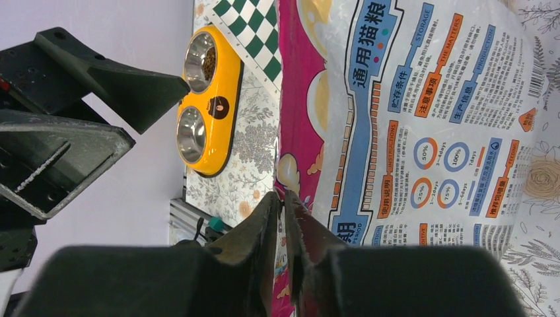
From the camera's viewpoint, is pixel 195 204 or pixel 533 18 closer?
pixel 533 18

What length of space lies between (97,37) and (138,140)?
26.6cm

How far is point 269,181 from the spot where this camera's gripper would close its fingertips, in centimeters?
43.4

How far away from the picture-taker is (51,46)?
0.685 ft

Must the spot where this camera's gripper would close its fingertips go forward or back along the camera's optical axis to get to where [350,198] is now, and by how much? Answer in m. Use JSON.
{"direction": "forward", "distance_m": 0.038}

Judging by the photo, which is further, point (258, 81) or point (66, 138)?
point (258, 81)

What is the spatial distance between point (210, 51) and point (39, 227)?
570 mm

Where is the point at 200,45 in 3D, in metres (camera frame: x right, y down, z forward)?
(-0.193, -0.272, 0.668)

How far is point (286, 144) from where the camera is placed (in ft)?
0.512

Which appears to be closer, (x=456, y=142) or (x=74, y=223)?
(x=456, y=142)

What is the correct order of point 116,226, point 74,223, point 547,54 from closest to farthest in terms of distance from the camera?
1. point 547,54
2. point 74,223
3. point 116,226

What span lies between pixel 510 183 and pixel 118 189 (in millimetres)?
828

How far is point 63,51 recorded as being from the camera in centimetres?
20.9

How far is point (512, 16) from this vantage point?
0.214 meters

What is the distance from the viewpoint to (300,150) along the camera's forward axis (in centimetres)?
16.2

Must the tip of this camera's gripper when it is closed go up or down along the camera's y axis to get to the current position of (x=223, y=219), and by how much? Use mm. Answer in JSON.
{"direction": "down", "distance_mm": 124}

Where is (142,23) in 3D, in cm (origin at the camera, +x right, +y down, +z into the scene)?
(-36.2, -35.9, 73.4)

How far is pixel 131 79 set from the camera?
210mm

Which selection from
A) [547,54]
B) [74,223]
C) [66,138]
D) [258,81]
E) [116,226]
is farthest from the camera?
[116,226]

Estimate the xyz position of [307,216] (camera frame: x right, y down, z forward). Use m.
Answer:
(0.009, 0.020, 0.106)

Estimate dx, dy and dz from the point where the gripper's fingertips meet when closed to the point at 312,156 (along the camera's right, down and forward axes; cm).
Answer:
(1.8, -2.1, 1.7)

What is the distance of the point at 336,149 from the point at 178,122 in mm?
639

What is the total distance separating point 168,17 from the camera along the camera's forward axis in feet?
2.550

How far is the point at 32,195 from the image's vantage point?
171 mm

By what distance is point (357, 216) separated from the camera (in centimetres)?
19.4

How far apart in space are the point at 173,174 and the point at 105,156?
0.756m

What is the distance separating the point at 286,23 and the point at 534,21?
316 mm
